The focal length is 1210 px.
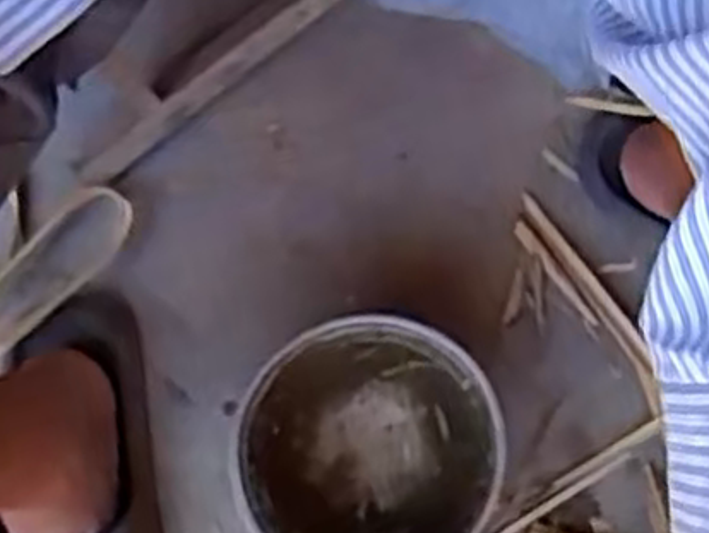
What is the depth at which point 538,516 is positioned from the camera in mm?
802

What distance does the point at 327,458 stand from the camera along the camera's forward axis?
80.0cm

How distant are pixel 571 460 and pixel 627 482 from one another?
4.2cm

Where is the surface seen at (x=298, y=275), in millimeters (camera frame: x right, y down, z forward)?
(-36, 5, 830)

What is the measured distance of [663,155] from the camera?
2.620ft

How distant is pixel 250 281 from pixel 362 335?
94mm

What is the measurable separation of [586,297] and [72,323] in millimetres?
335

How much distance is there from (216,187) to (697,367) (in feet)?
1.816

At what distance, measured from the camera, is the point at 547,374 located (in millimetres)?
816

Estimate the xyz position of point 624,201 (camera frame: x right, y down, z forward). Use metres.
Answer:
(0.186, -0.045, 0.821)

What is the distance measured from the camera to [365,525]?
30.90 inches

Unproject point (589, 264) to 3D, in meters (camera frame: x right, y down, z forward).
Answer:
(0.162, -0.001, 0.822)

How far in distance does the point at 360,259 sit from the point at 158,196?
0.467 ft

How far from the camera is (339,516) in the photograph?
786 millimetres

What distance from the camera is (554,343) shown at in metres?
0.819

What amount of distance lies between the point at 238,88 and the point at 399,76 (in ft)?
0.368

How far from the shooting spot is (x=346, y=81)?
2.825 feet

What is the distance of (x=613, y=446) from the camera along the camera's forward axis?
2.622ft
